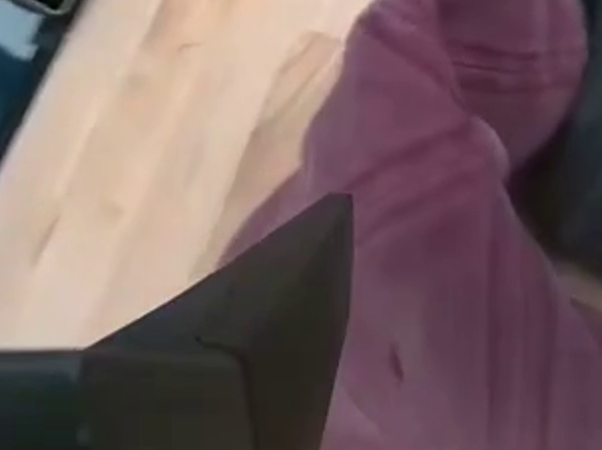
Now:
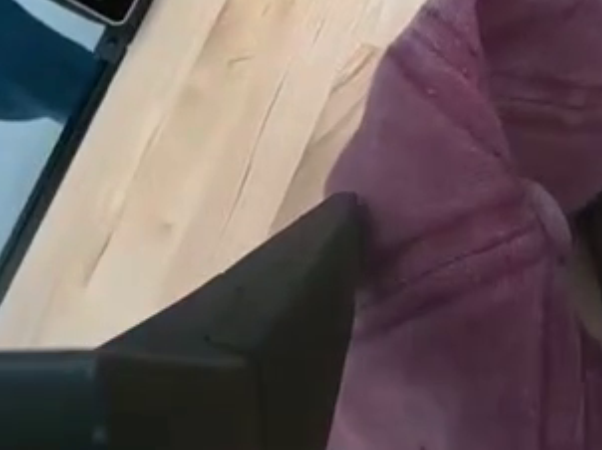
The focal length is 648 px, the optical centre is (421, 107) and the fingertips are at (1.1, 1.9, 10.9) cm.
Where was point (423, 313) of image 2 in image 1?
[397, 220]
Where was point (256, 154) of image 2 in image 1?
[205, 134]
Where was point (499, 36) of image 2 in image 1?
[448, 11]
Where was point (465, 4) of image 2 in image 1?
out of view
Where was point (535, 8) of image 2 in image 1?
out of view
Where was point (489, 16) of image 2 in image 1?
out of view
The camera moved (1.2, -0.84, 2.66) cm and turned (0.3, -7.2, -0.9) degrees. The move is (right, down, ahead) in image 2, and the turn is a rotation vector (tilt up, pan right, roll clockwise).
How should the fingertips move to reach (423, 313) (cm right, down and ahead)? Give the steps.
Match in image 1: (397, 220)
Lens distortion: small
With the camera's turn undone = (397, 220) rotated by (-0.3, 7.2, 0.9) degrees = (477, 224)
Parallax in y = 224 - 313 = -89 px
Pixels from centre = 224 - 107 = 117 px
Depth = (focal length * move down - pixels from centre * move ahead) / parallax = (648 * (-0.84) - 117 * 2.66) / (-89) = (-544.32 - 311.22) / (-89) = -855.54 / (-89) = 9.6 cm
Right of the camera = (x - centre x) * depth / focal length = (423 - 421) * 9.6 / 648 = 0.0 cm
Down from the camera = (y - centre y) * depth / focal length = (313 - 107) * 9.6 / 648 = 3.1 cm
Offset = (right, down, depth) - fingertips = (0.0, 3.1, 9.6) - (1.1, 1.9, 10.9) = (-1.1, 1.2, -1.3) cm
Between the fingers? yes
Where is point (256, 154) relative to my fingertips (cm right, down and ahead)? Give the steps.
Match in image 1: (205, 134)
Lens distortion: small
With the camera's turn undone = (205, 134) rotated by (-0.3, 7.2, 0.9) degrees = (292, 134)
Parallax in x = 292 - 256 = 36 px
Pixels from centre = 292 - 421 = -129 px
Depth = (focal length * move right - pixels from centre * move ahead) / parallax = (648 * 1.2 - (-129) * 2.66) / 36 = (777.6 - (-343.14)) / 36 = 1120.74 / 36 = 31.1 cm
Right of the camera = (x - centre x) * depth / focal length = (256 - 421) * 31.1 / 648 = -7.9 cm
Down from the camera = (y - centre y) * depth / focal length = (154 - 107) * 31.1 / 648 = 2.3 cm
Offset = (right, down, depth) - fingertips = (-7.9, 2.3, 31.1) - (1.1, 1.9, 10.9) = (-9.0, 0.4, 20.2) cm
Between the fingers? no
